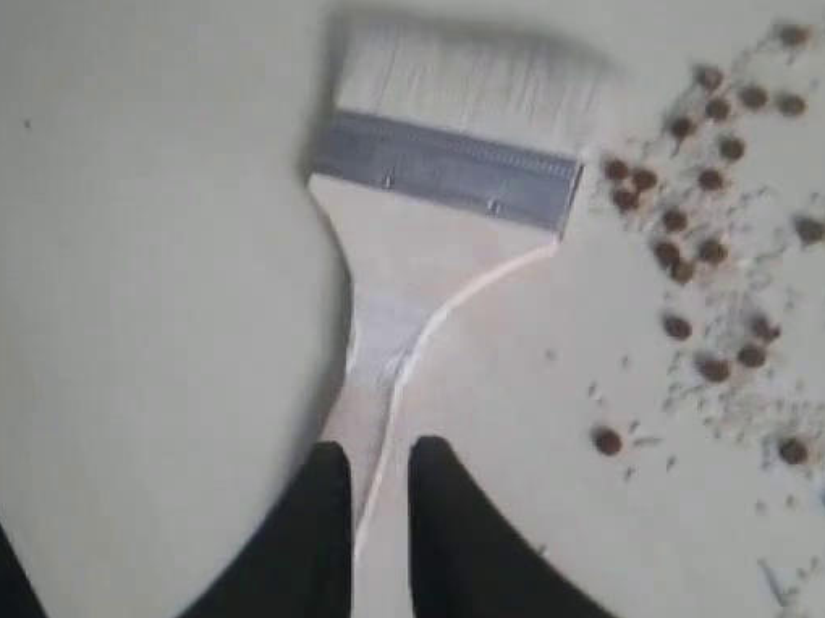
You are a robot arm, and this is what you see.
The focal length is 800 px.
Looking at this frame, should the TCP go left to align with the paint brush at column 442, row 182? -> no
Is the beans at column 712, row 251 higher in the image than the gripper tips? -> yes
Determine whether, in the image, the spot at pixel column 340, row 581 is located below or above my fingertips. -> below
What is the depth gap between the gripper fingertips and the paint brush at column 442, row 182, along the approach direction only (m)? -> 0.178 m
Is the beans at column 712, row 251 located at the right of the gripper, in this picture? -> yes
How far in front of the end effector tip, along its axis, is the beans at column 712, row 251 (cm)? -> 14.7 cm
